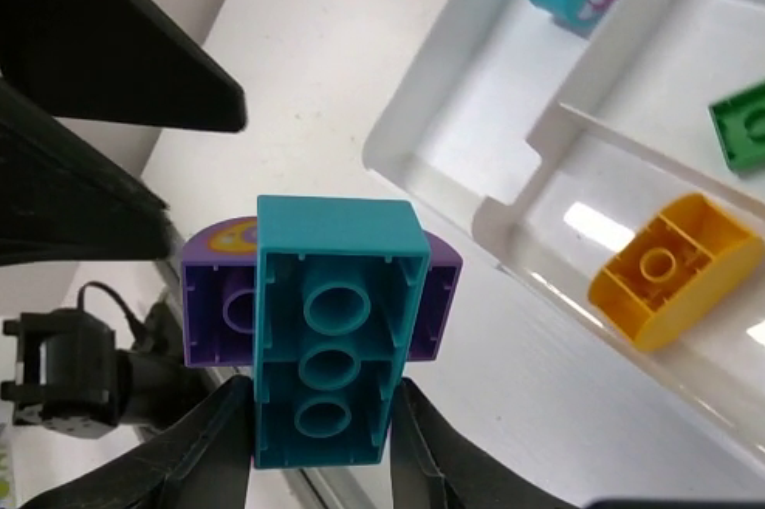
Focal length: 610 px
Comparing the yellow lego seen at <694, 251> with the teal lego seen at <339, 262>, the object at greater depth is the yellow lego.
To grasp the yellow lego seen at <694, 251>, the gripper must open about 2.4 inches.
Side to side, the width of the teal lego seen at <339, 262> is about 1.2 inches.
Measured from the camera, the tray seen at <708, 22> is 11.2 inches away.
